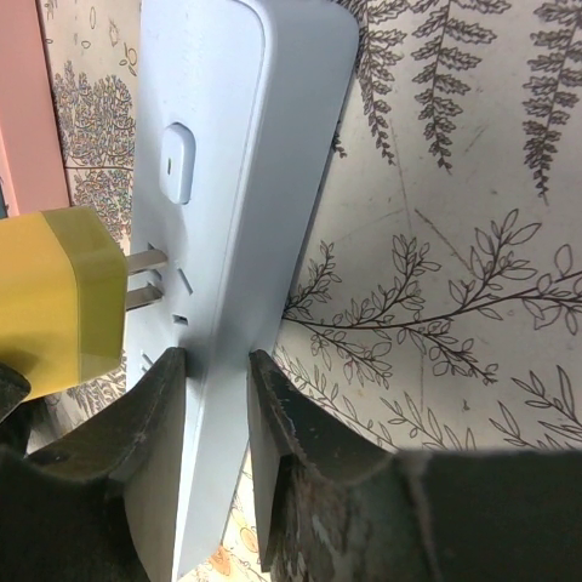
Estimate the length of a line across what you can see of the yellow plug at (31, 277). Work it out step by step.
Physical size ≈ 4.1 cm
Edge pixels: (19, 216), (55, 390)
Apparent size = √((55 − 19)² + (390 − 216)²) = 178 px
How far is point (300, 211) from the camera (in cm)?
12.4
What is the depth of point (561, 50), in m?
0.079
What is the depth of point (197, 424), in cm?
15.8
